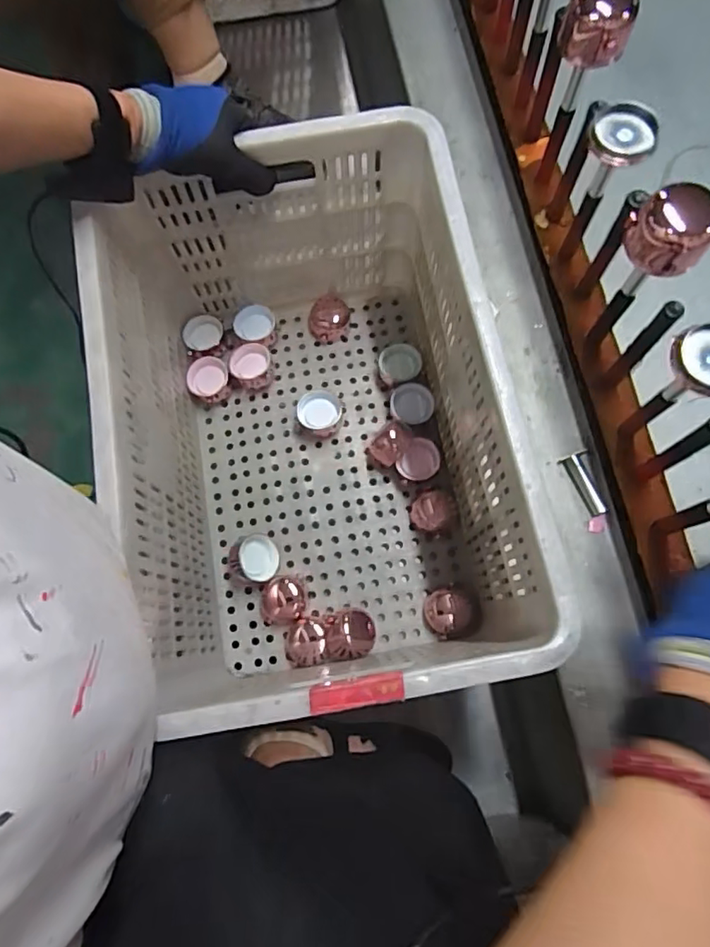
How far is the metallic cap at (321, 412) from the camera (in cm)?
77.1
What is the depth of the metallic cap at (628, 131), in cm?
47.9
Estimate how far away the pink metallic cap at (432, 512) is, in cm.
74.7
